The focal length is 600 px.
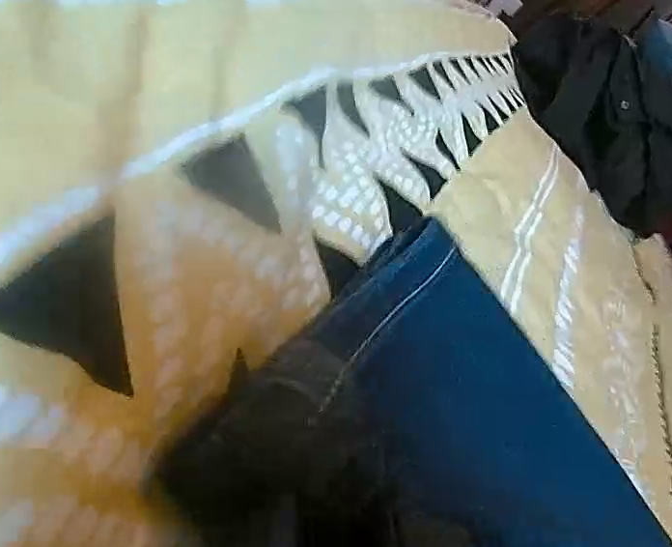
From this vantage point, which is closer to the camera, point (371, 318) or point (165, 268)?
point (165, 268)

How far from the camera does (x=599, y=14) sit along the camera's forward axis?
1.942 metres

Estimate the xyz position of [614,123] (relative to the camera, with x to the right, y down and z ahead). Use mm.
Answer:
(431, -240, 840)

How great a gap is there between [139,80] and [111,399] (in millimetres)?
102

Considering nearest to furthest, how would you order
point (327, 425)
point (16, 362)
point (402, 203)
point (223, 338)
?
point (16, 362), point (327, 425), point (223, 338), point (402, 203)

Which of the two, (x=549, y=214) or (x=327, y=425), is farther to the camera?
(x=549, y=214)

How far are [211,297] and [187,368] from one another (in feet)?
0.073

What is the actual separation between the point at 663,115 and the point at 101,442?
996 millimetres

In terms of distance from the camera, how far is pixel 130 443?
0.108m

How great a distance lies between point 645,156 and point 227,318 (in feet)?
3.020

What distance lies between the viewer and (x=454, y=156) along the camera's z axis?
43.0 centimetres

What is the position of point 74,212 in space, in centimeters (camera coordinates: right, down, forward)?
(-5.6, -1.4, 11.9)

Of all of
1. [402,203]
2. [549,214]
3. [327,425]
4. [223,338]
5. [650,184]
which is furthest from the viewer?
[650,184]

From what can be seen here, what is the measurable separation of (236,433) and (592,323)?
42.4 centimetres

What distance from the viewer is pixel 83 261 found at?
11.6cm

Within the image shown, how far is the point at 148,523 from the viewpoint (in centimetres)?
10.4

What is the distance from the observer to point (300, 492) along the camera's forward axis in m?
0.106

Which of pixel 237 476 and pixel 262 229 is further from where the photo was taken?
pixel 262 229

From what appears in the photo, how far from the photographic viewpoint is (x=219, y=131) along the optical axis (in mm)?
184

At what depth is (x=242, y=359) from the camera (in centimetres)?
14.5

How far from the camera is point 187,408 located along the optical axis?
0.124m

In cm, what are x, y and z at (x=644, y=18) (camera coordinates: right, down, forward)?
(114.5, -97.5, 188.1)

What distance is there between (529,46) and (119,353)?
101.6cm
